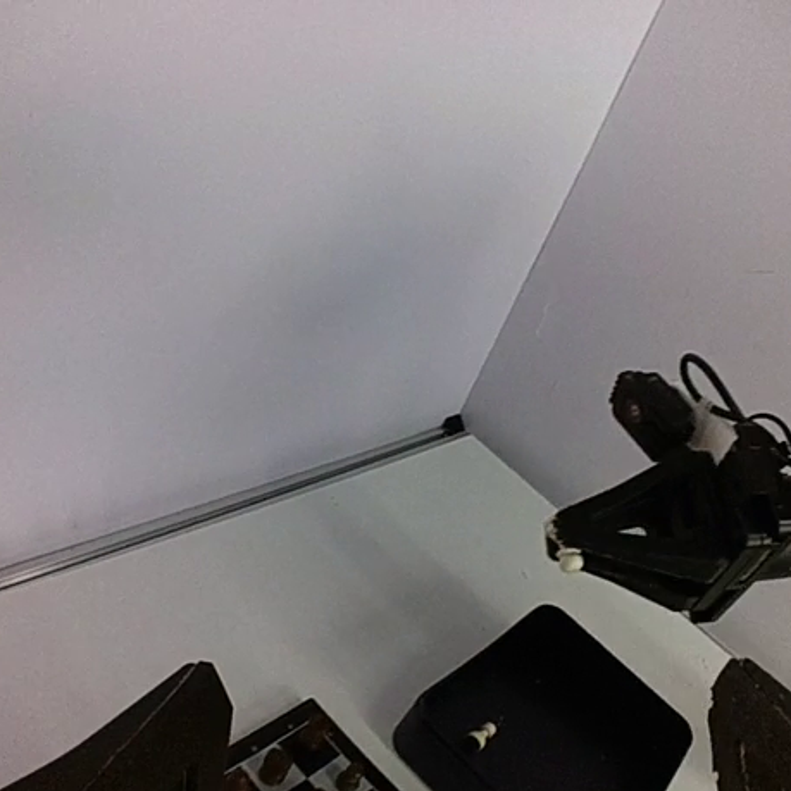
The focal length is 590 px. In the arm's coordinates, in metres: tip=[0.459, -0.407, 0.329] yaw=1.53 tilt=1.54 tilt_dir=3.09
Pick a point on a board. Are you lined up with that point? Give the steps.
Board: pixel (309, 753)
Spot straight below the gripper: below the image
Gap right in the image ≈ 0.010 m
Gap up in the image ≈ 0.131 m
Image right, in the arm's axes = (cos(yaw), sin(yaw)) = (cos(1.53), sin(1.53)) = (0.041, 0.999)
Image up, in the arm's axes = (-sin(yaw), cos(yaw)) = (-0.999, 0.041)
Move = gap right × image right + gap up × image up = 0.010 × (0.041, 0.999) + 0.131 × (-0.999, 0.041) = (-0.130, 0.015) m
Goal = tip + move = (0.459, -0.407) + (-0.130, 0.015) = (0.329, -0.392) m
Length of the move = √((-0.130)² + 0.015²) = 0.131 m
Lined up (within 0.02 m)? 0.131 ≥ 0.02, so no
